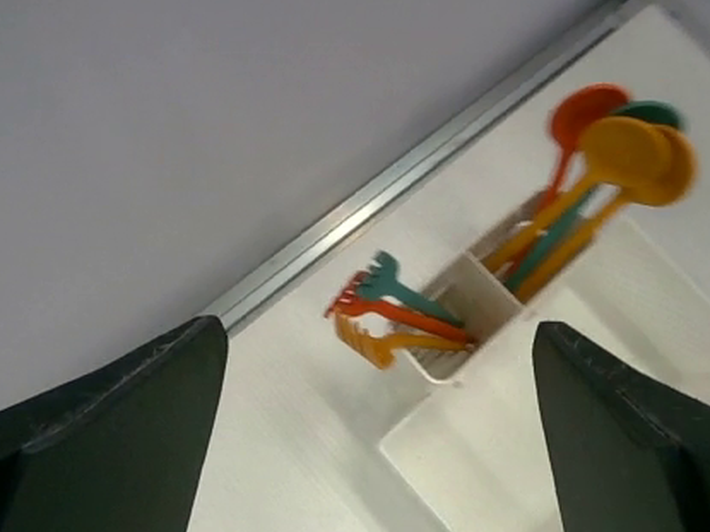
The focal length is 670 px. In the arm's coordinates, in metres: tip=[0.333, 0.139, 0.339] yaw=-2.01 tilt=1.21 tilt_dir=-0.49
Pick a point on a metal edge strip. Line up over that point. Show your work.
Metal edge strip: at (242, 305)
Spot straight below the gripper: (333, 433)
Gap right in the image ≈ -0.069 m
Gap up in the image ≈ 0.087 m
Image right, in the arm's axes = (cos(yaw), sin(yaw)) = (cos(-2.01), sin(-2.01)) = (-0.425, -0.905)
Image up, in the arm's axes = (-sin(yaw), cos(yaw)) = (0.905, -0.425)
Move = gap right × image right + gap up × image up = -0.069 × (-0.425, -0.905) + 0.087 × (0.905, -0.425) = (0.108, 0.025) m
Goal = tip + move = (0.333, 0.139) + (0.108, 0.025) = (0.441, 0.164) m
Distance to move = √(0.108² + 0.025²) = 0.111 m
Lined up to begin with (within 0.02 m)? 0.111 ≥ 0.02, so no
